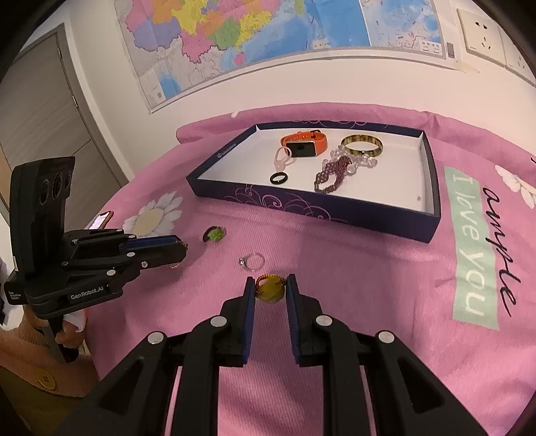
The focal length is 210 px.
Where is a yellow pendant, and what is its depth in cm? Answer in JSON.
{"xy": [270, 291], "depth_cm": 12.0}
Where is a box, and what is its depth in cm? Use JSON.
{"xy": [315, 205], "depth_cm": 17.6}
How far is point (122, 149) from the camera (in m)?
1.03
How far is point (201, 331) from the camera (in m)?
0.07
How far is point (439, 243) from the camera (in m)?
0.13
